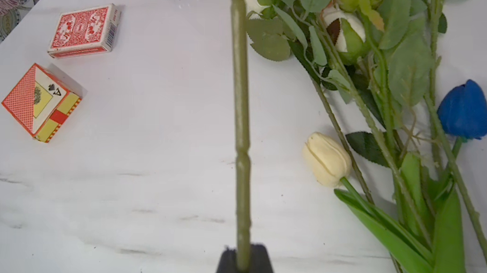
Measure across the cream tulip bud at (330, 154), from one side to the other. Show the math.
Actual size ≈ 3.0 cm
Opposite edges: (312, 170), (341, 146)
Size in pixels = √((341 - 312)² + (170 - 146)²) = 38 px
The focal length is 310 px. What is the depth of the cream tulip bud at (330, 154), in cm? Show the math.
Distance = focal length × actual size / size in pixels = 310 × 3.0 / 38 = 24.5 cm
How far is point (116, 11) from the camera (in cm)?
44.9
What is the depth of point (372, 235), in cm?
25.6
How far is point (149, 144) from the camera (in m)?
0.35
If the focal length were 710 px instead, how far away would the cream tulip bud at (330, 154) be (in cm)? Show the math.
Distance = focal length × actual size / size in pixels = 710 × 3.0 / 38 = 56.1 cm
